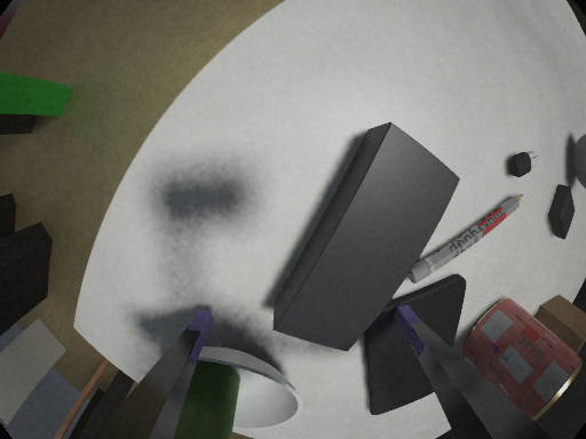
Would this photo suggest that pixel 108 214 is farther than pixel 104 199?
No

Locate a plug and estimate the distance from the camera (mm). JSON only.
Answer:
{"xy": [522, 164], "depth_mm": 87}

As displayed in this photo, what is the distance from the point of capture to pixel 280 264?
0.11 meters

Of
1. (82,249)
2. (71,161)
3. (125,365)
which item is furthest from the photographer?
(82,249)

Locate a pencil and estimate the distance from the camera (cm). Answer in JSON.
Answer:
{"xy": [464, 240], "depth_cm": 10.3}

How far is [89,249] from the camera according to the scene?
890 millimetres

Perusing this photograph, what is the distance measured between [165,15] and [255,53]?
118.4cm

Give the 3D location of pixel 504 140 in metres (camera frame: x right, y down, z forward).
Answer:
(0.143, -0.054, 0.094)

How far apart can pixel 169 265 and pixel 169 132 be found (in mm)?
71

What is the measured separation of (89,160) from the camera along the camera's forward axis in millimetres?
766

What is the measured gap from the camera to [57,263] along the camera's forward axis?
910 millimetres

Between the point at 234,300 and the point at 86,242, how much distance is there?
4.553 feet

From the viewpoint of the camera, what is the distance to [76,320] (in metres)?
0.12

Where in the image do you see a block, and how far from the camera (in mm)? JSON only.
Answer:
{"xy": [365, 240], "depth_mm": 81}

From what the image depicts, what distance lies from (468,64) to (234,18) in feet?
3.31

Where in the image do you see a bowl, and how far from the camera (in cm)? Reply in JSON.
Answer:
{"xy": [258, 390], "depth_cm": 13.4}

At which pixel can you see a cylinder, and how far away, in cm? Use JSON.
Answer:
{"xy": [210, 402], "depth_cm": 8.9}

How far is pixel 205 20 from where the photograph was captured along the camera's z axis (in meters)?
0.63

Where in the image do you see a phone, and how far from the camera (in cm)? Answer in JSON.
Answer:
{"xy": [395, 352], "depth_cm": 12.3}

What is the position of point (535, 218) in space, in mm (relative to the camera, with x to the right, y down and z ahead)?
(214, -1, 111)

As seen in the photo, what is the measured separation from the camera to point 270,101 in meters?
0.09

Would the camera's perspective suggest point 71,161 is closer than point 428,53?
No

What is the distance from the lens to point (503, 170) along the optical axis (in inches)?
3.93
